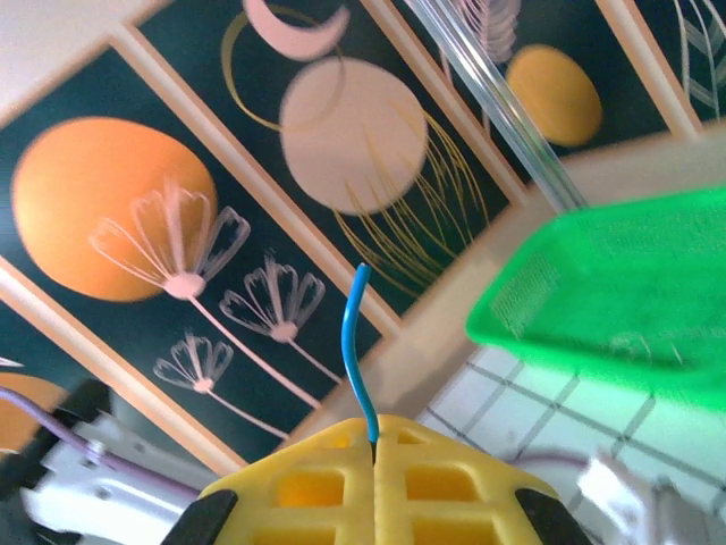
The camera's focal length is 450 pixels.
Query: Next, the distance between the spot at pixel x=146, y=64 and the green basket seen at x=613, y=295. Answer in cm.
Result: 74.1 cm
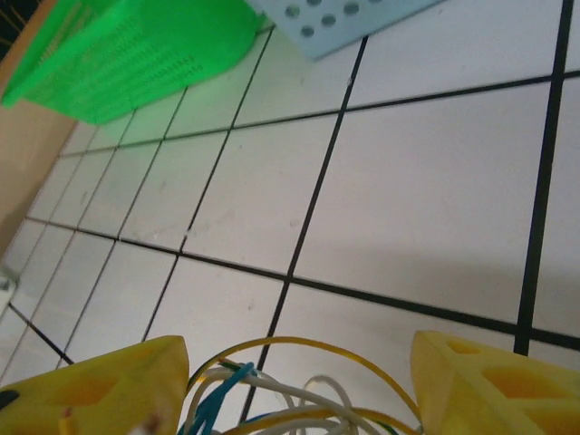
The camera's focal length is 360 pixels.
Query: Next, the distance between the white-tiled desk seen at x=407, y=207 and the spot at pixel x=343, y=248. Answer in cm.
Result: 3.4 cm
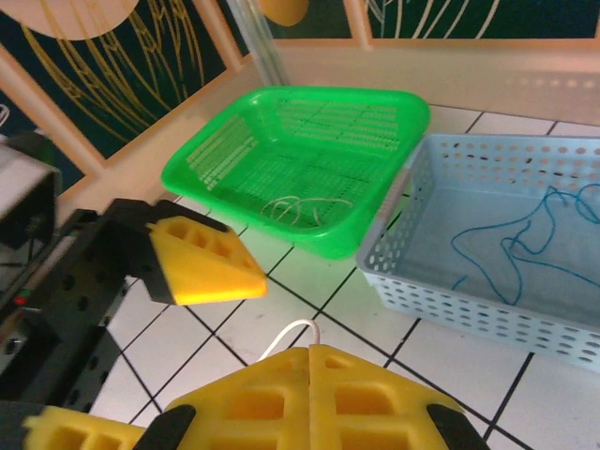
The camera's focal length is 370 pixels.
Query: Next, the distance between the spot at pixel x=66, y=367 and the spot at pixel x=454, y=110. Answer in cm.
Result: 60.8 cm
